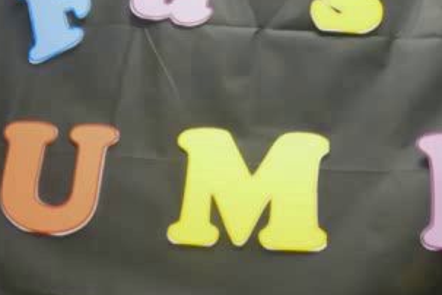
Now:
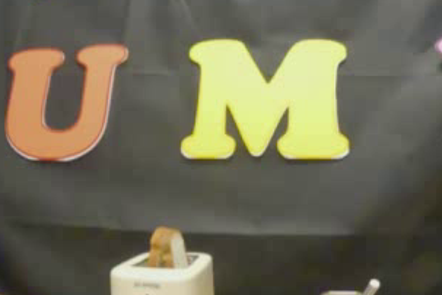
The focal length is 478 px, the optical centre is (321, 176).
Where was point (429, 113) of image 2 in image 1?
[406, 209]
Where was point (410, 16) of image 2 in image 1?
[394, 110]
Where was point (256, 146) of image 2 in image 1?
[238, 236]
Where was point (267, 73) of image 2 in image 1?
[252, 165]
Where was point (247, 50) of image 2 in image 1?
[233, 140]
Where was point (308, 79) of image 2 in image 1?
[291, 173]
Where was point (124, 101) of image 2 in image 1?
[114, 183]
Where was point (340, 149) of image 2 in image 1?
[318, 243]
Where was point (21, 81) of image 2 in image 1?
[15, 152]
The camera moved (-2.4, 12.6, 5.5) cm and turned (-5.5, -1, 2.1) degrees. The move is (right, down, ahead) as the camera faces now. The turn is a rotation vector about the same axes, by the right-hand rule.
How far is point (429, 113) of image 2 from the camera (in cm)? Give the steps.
Match in image 1: (406, 209)
Lens distortion: too large to triangulate
Estimated depth ≈ 97.2 cm
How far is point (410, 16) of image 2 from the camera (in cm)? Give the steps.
Match in image 1: (394, 110)
Lens distortion: too large to triangulate
Estimated depth ≈ 102.1 cm
